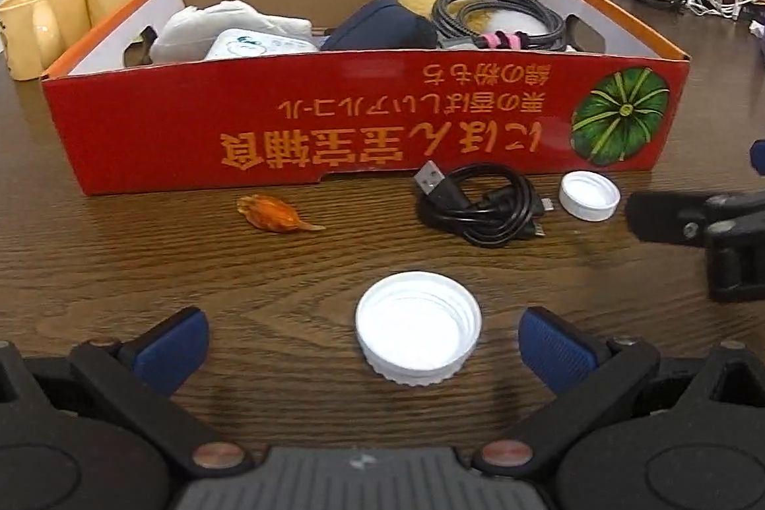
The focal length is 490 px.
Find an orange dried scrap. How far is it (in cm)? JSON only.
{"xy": [272, 213], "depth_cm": 21.2}
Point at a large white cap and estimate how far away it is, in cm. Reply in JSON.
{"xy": [417, 329], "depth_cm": 15.8}
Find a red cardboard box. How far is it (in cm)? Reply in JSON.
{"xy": [367, 137], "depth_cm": 22.7}
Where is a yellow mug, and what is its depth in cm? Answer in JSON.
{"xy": [36, 26], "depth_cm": 33.3}
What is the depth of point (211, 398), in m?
0.150
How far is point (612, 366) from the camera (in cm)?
8.1
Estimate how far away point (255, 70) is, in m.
0.200
